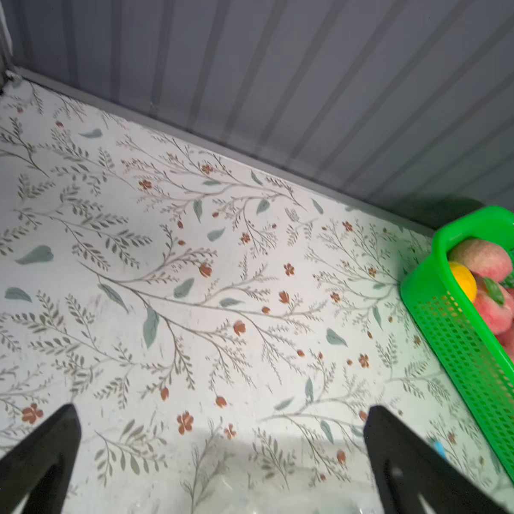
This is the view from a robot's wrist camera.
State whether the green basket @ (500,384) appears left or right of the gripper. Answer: Right.
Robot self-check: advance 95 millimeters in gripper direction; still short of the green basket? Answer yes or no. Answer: Yes.
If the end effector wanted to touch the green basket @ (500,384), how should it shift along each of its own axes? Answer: 318 millimeters to the right, 185 millimeters down and 171 millimeters forward.
